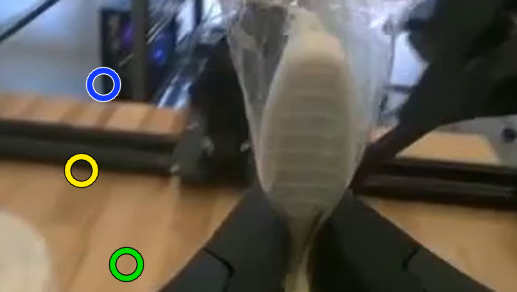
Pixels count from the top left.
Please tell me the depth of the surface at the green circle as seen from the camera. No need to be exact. ~21 inches
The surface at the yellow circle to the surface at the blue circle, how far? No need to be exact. ~75 inches
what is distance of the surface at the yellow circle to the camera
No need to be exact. ~27 inches
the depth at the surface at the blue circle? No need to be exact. ~99 inches
